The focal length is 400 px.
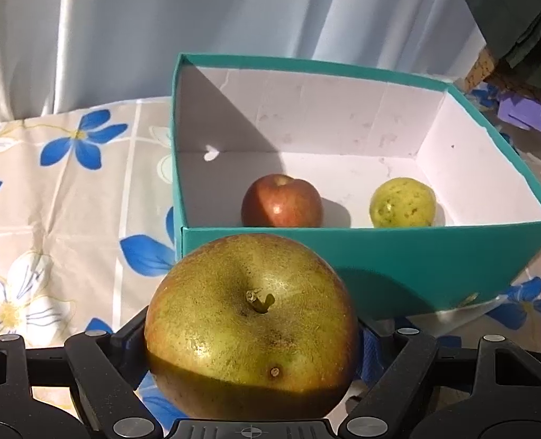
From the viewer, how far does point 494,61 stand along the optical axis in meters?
0.42

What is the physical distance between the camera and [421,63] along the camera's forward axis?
1.961 ft

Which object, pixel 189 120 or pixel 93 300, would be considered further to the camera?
pixel 189 120

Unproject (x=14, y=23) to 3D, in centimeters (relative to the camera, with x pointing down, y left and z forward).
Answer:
(-19.9, 25.6, 30.2)

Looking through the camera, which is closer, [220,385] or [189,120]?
[220,385]

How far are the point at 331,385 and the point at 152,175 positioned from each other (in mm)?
300

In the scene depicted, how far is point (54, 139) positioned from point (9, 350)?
0.36 metres

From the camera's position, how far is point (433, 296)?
0.906 feet

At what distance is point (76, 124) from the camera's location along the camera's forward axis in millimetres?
397

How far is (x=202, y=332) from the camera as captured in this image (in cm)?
9.8

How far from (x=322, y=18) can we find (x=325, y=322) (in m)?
0.49

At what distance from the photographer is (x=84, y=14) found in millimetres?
330

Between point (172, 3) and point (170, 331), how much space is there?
40.0cm

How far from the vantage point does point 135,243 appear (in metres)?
0.30

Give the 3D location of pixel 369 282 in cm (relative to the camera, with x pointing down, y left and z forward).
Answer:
(3.9, -6.2, 23.9)

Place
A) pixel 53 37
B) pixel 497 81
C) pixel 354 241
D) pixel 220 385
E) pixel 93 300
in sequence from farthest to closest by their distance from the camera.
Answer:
pixel 497 81, pixel 53 37, pixel 93 300, pixel 354 241, pixel 220 385

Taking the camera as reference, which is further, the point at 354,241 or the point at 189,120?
the point at 189,120

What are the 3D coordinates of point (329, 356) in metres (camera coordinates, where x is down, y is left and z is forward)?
(0.036, -0.016, 0.100)

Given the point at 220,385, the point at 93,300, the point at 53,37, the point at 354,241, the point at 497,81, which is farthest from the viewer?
the point at 497,81

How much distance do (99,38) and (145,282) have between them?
27.0 centimetres

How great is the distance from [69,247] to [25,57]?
0.745ft

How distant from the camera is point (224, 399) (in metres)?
0.10

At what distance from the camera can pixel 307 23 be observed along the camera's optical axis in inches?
18.95
